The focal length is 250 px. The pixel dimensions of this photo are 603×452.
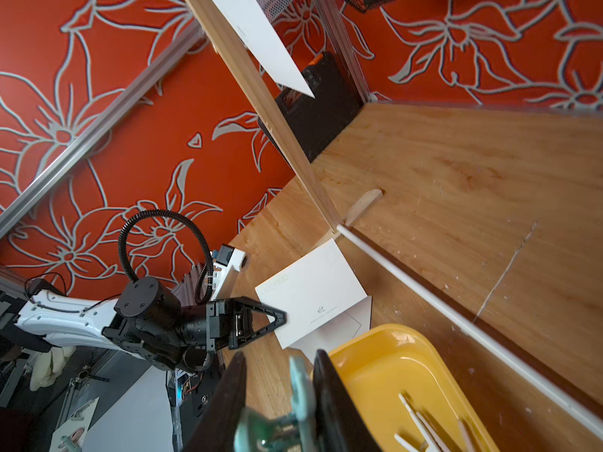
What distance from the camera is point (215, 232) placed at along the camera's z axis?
788 mm

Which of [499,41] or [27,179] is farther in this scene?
[27,179]

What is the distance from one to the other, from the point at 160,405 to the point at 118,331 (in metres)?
0.259

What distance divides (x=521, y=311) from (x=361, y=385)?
0.211m

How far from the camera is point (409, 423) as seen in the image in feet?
1.019

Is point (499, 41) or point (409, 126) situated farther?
point (409, 126)

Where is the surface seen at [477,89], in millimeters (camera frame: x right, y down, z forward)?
(365, -267, 555)

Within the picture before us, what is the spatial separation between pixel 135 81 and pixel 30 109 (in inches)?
8.47

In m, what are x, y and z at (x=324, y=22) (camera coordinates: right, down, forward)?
(0.061, -0.521, 0.691)

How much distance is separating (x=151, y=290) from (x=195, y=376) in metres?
0.274

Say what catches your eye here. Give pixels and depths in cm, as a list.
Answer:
- clothespin [301,390]: 8.9 cm

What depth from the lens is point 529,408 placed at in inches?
10.88

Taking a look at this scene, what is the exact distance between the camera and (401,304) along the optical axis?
0.399 metres

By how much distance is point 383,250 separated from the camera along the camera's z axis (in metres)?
0.470

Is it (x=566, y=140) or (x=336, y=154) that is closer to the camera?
(x=566, y=140)

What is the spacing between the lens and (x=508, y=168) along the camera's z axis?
43.6cm

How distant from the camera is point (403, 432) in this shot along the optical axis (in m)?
0.309

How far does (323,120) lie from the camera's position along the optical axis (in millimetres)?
744
